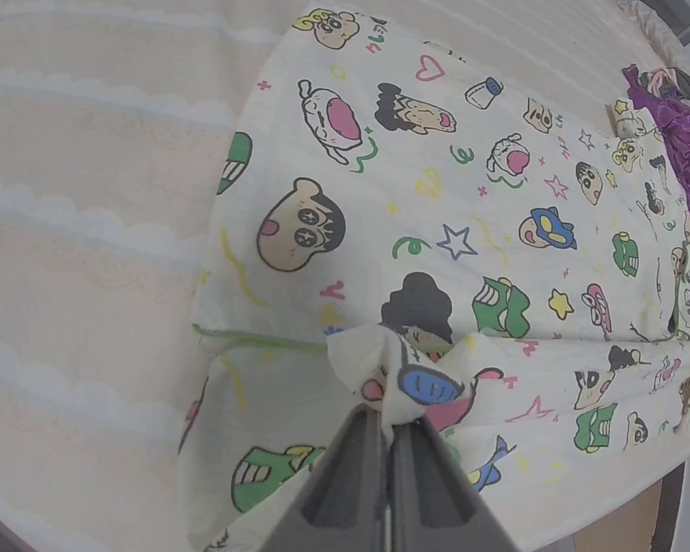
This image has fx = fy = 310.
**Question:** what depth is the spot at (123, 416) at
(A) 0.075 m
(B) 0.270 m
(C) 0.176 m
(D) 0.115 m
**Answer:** (D) 0.115 m

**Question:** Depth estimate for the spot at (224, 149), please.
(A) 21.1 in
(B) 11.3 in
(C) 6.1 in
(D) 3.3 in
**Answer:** (C) 6.1 in

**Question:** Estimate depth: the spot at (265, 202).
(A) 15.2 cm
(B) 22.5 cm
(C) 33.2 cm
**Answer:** (A) 15.2 cm

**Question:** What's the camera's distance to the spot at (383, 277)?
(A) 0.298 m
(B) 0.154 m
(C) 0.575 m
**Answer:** (B) 0.154 m

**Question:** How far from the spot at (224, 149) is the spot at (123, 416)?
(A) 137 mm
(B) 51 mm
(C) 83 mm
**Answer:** (A) 137 mm

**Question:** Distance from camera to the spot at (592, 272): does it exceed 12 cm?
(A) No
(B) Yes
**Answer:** (B) Yes

